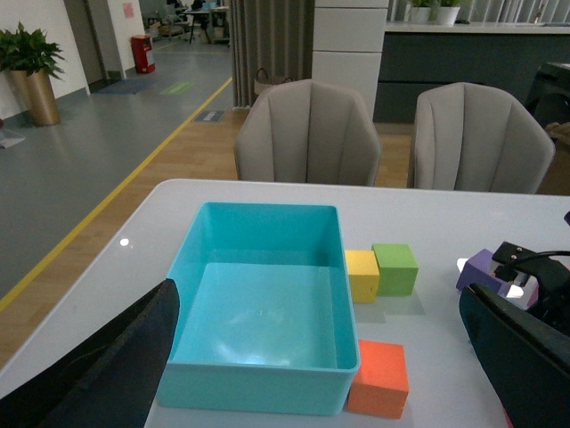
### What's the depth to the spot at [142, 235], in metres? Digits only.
0.73

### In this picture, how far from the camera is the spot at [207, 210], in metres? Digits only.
0.62

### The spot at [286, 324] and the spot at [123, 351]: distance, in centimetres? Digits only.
47

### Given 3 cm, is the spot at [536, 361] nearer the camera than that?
No

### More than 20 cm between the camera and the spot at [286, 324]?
Yes

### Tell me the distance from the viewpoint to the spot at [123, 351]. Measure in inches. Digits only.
3

